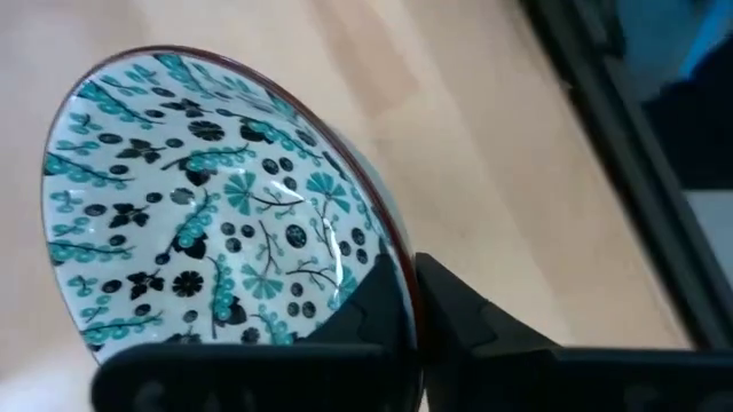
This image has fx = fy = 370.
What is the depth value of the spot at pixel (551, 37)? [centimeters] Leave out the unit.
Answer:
20.3
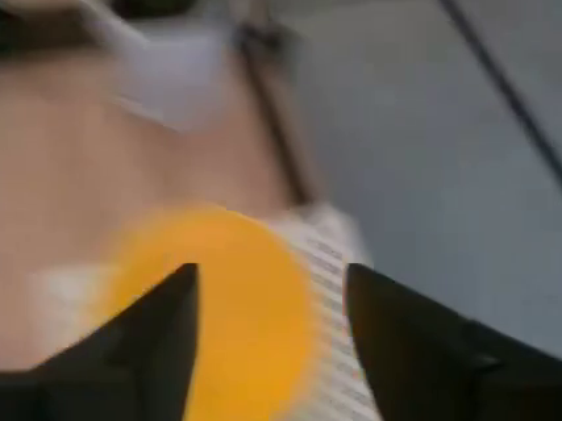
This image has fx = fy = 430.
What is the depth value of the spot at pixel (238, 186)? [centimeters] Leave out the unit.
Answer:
45.2
